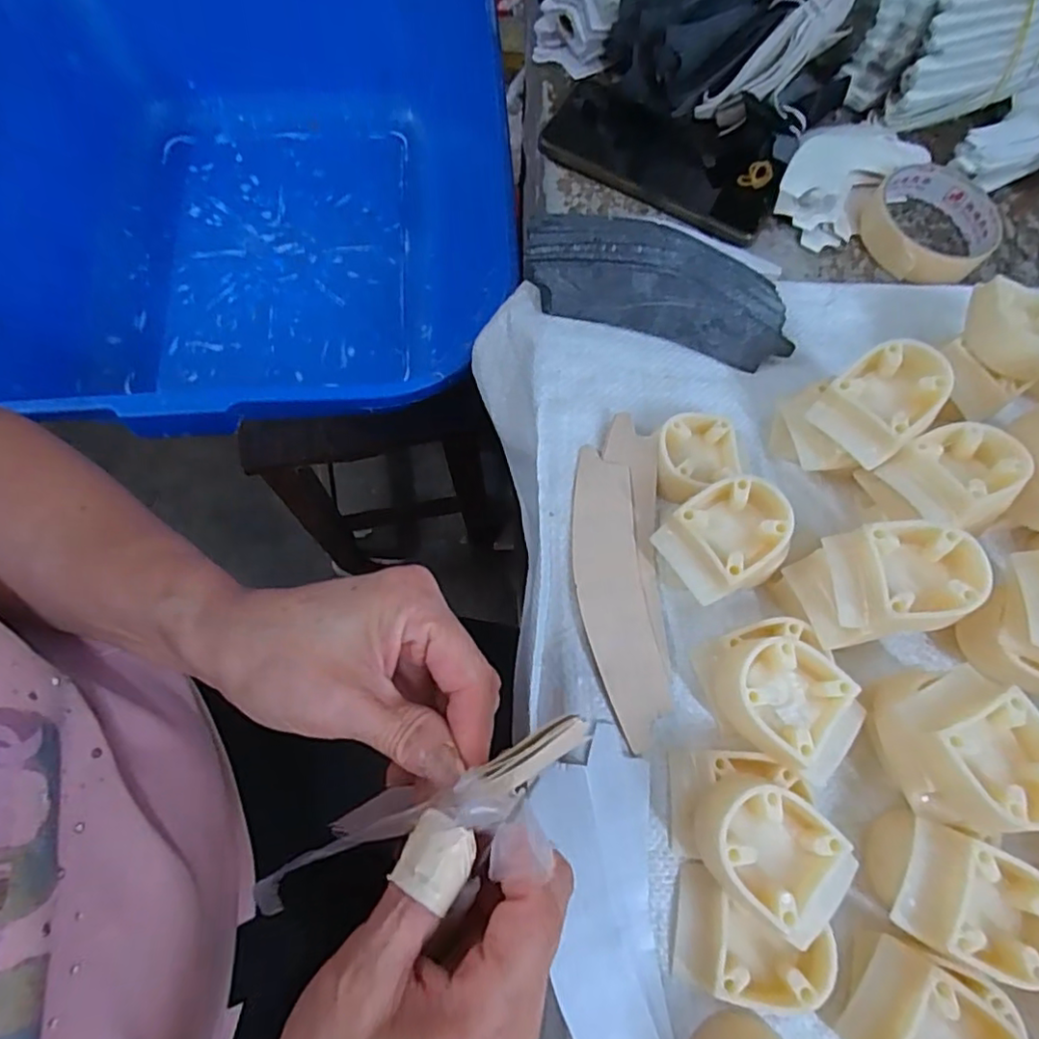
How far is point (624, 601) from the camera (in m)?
0.308
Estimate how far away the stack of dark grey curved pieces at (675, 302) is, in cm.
37.4
